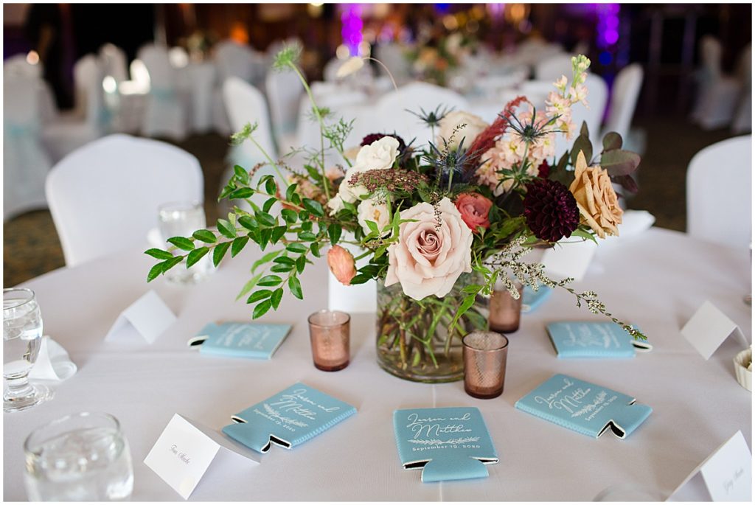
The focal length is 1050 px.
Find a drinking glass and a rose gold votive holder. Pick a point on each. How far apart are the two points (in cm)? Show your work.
Drinking glass: pixel (79, 461), depth ≈ 82.3 cm
Rose gold votive holder: pixel (484, 364), depth ≈ 104.3 cm
Offset in the image plane ≈ 34.5 cm
Depth offset = 104.3 - 82.3 = 22.0 cm
Straight-line distance = √(offset in the image plane² + depth offset²) = √(34.5² + 22.0²) = 40.9 cm
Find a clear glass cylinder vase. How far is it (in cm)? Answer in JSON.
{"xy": [426, 332], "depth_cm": 107.8}
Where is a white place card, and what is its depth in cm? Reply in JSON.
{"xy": [191, 454], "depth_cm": 94.2}
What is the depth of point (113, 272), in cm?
145.3
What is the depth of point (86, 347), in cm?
119.4
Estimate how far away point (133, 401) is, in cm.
107.0
